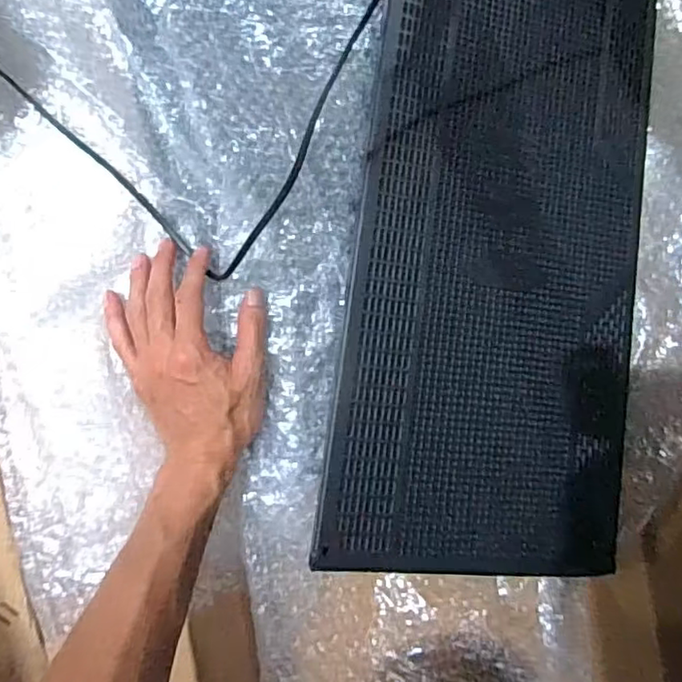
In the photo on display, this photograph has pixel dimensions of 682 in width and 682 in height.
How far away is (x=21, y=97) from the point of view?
421mm

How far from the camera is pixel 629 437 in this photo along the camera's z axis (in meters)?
0.478

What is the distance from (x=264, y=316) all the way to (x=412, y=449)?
0.143 m

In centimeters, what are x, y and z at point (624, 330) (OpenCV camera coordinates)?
(23.0, -0.9, 45.2)

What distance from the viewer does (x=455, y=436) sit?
435 mm

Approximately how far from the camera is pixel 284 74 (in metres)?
0.426

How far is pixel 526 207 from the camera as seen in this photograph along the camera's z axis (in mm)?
432

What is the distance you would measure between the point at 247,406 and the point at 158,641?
0.463ft

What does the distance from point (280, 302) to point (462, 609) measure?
27.0cm

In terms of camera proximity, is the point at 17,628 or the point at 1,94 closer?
the point at 1,94

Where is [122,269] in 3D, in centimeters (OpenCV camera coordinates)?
(-16.2, -5.6, 45.1)

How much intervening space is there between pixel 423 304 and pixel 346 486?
13.9 cm

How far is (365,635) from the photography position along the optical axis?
1.501ft

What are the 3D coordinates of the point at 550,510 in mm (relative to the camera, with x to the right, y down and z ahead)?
(159, 126, 443)

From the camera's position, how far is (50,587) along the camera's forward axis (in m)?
0.443

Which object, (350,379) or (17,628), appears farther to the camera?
(17,628)

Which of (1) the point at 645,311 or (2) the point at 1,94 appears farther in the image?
(1) the point at 645,311

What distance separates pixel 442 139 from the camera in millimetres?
419

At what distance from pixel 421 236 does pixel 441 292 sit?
44 mm

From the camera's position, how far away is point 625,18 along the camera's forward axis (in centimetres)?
43.7

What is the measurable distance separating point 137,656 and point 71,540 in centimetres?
13.0
